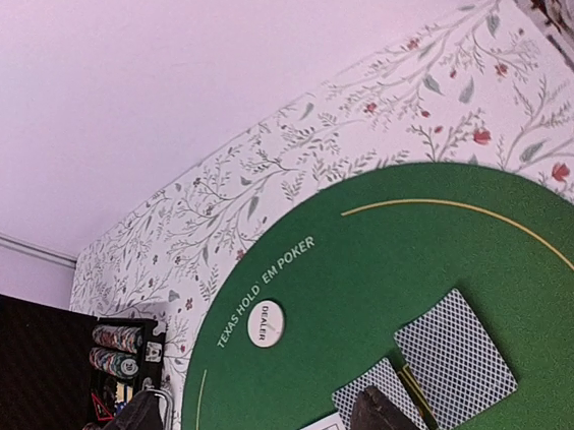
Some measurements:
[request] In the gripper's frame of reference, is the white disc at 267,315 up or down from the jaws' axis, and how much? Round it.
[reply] down: 5in
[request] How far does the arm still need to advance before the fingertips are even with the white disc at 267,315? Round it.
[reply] approx. 8in
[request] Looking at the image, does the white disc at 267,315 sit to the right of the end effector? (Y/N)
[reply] Y
